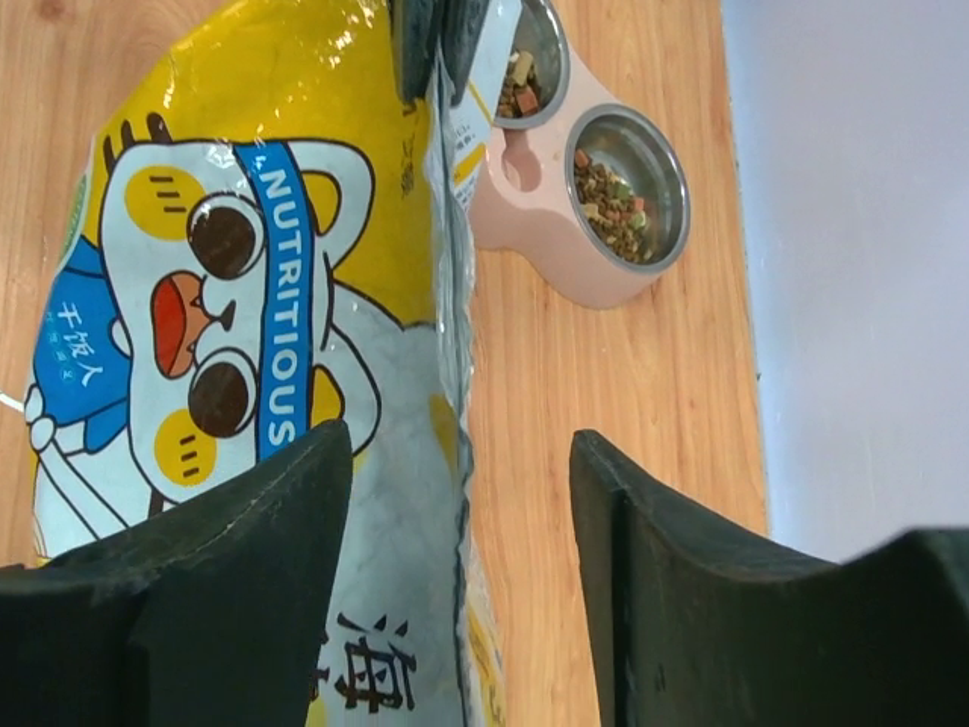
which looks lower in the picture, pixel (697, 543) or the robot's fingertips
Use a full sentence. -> Pixel (697, 543) is lower in the picture.
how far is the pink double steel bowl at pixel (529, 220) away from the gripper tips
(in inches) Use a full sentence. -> From the end effector fingertips to the pink double steel bowl at pixel (529, 220) it is 13 inches.
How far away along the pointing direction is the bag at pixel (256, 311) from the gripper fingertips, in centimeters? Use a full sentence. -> The fingertips would draw even with the bag at pixel (256, 311) after a forward move of 5 centimeters.
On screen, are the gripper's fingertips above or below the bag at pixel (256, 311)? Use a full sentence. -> The gripper's fingertips appear below the bag at pixel (256, 311) in the image.
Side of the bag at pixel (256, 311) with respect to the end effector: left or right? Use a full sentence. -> Horizontally, the bag at pixel (256, 311) is offset from the gripper to the left.
